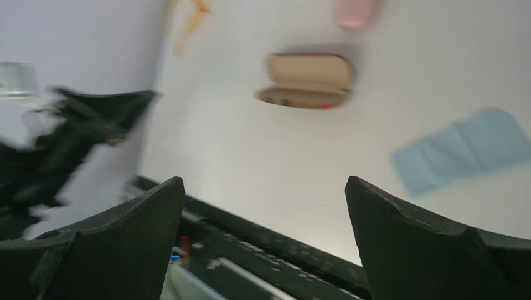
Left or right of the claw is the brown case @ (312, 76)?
right

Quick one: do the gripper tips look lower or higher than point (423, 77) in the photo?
lower

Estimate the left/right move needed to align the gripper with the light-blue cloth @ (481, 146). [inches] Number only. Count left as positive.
-9.8

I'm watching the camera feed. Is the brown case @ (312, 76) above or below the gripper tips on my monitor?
above

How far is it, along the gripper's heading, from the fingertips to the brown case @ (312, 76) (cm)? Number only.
28.7

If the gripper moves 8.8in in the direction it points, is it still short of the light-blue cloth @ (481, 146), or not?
no

